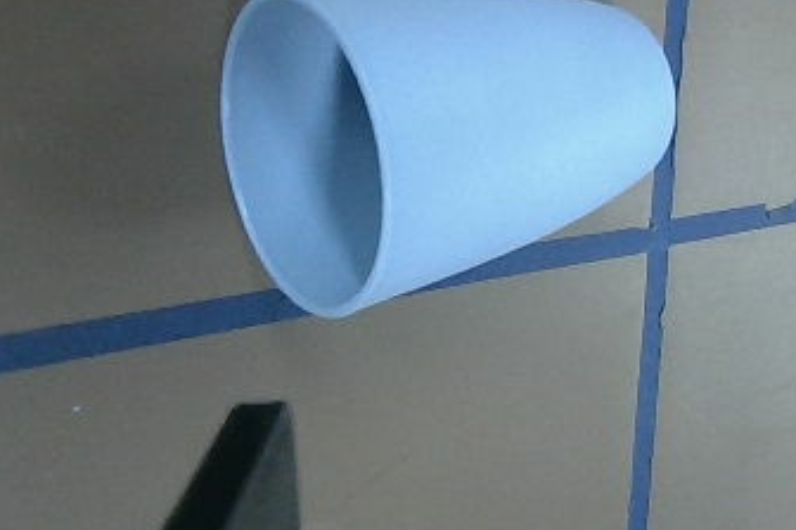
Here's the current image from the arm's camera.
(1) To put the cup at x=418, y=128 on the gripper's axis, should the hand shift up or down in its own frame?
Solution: up
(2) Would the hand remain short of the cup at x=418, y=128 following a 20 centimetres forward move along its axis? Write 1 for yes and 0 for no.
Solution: 0
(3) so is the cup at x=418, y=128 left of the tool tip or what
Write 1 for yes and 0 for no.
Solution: 1
